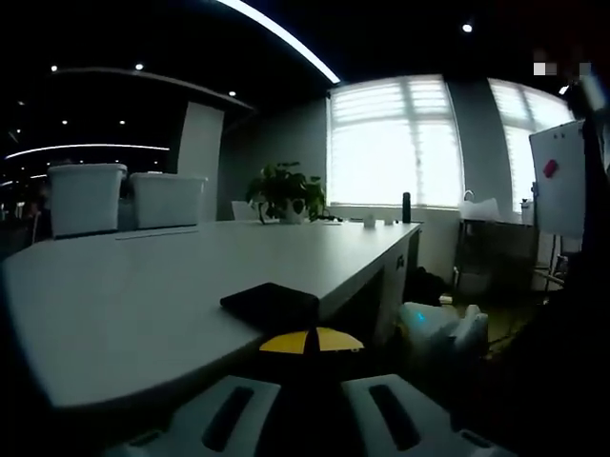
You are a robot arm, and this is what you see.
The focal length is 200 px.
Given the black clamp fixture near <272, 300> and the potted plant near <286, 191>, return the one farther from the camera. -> the potted plant
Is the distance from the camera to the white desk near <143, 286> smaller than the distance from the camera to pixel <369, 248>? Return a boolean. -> true
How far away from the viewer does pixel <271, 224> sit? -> 95.1 centimeters
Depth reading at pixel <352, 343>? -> 7.9 centimeters
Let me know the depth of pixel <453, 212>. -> 174.4 centimeters
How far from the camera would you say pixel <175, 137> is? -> 239.1 centimeters
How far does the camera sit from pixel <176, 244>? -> 36.0 centimeters
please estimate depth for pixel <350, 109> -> 238.5 centimeters
